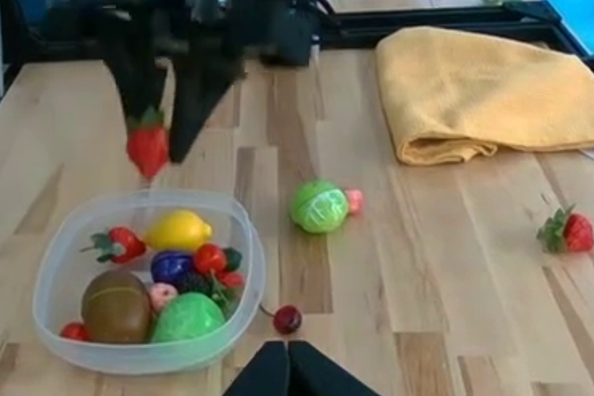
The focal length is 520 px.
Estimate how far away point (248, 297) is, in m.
0.40
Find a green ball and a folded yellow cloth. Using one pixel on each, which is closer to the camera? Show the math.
Green ball: at (319, 205), depth ≈ 45.0 cm
Folded yellow cloth: at (501, 86), depth ≈ 54.9 cm
Comparison: 45.0 < 54.9
Closer: green ball
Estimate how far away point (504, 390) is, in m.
0.36
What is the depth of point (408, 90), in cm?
57.3
